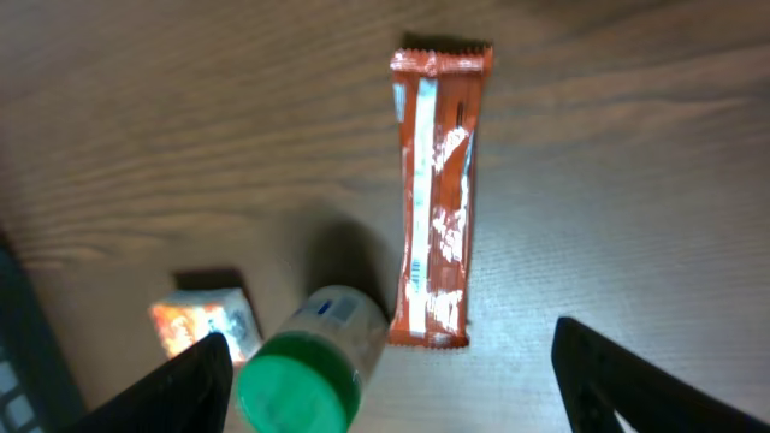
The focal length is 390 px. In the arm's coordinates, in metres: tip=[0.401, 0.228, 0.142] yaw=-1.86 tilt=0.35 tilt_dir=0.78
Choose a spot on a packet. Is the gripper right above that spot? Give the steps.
Packet: at (439, 78)
Going straight down, the gripper lands at: (459, 214)
Error right in the picture ≈ -0.014 m
Error up in the picture ≈ 0.075 m
Picture right, in the arm's axes = (cos(yaw), sin(yaw)) = (cos(-1.86), sin(-1.86)) = (-0.285, -0.958)
Picture up, in the arm's axes = (-sin(yaw), cos(yaw)) = (0.958, -0.285)
Move = error right · picture right + error up · picture up = -0.014 · (-0.285, -0.958) + 0.075 · (0.958, -0.285) = (0.076, -0.008) m
New position = tip + move = (0.401, 0.228) + (0.076, -0.008) = (0.477, 0.220) m
Length of the move = √(0.076² + (-0.008)²) = 0.076 m
Lined up (within 0.02 m)? 0.076 ≥ 0.02, so no
